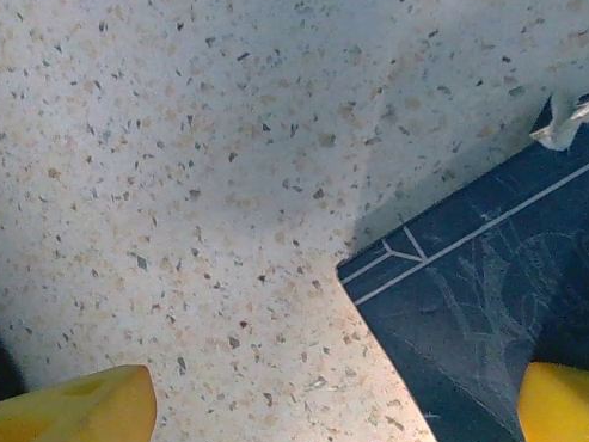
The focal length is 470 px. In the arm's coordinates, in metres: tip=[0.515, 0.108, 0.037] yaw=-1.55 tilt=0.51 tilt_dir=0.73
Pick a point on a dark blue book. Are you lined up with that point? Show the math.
Dark blue book: at (544, 283)
Spot straight below the gripper: (368, 349)
Offset right in the image ≈ 0.038 m
Offset up in the image ≈ 0.021 m
Image right, in the arm's axes = (cos(yaw), sin(yaw)) = (cos(-1.55), sin(-1.55)) = (0.021, -1.000)
Image up, in the arm's axes = (-sin(yaw), cos(yaw)) = (1.000, 0.021)
Move = offset right · image right + offset up · image up = 0.038 · (0.021, -1.000) + 0.021 · (1.000, 0.021) = (0.022, -0.038) m
New position = tip + move = (0.515, 0.108) + (0.022, -0.038) = (0.537, 0.070) m
Distance to move = √(0.022² + (-0.038)²) = 0.044 m
Lined up (within 0.02 m)? 0.044 ≥ 0.02, so no
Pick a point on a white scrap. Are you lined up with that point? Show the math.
White scrap: at (570, 121)
Spot straight below the gripper: (368, 349)
Offset right in the image ≈ 0.042 m
Offset up in the image ≈ 0.051 m
Image right, in the arm's axes = (cos(yaw), sin(yaw)) = (cos(-1.55), sin(-1.55)) = (0.021, -1.000)
Image up, in the arm's axes = (-sin(yaw), cos(yaw)) = (1.000, 0.021)
Move = offset right · image right + offset up · image up = 0.042 · (0.021, -1.000) + 0.051 · (1.000, 0.021) = (0.052, -0.041) m
New position = tip + move = (0.515, 0.108) + (0.052, -0.041) = (0.567, 0.067) m
Distance to move = √(0.052² + (-0.041)²) = 0.066 m
Lined up (within 0.02 m)? 0.066 ≥ 0.02, so no
